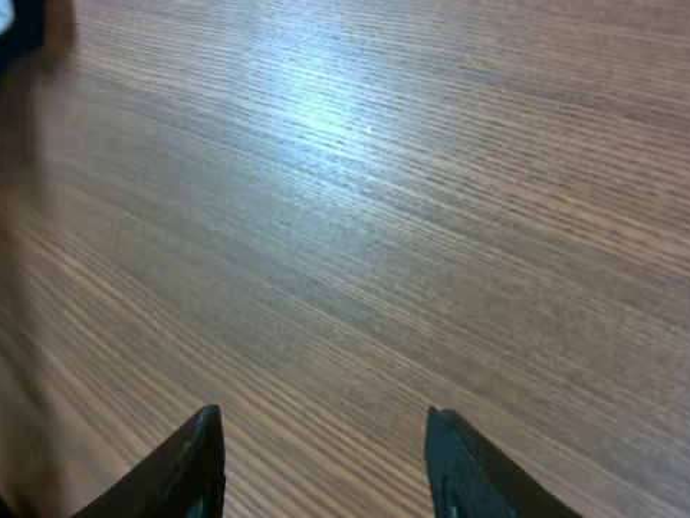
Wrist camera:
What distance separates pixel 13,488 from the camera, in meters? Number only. 0.370
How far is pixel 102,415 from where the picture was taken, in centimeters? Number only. 32.3
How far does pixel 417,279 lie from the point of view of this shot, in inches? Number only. 8.9
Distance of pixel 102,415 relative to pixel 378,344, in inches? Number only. 8.6
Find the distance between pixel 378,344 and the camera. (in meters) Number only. 0.234
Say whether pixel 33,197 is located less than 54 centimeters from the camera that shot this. yep
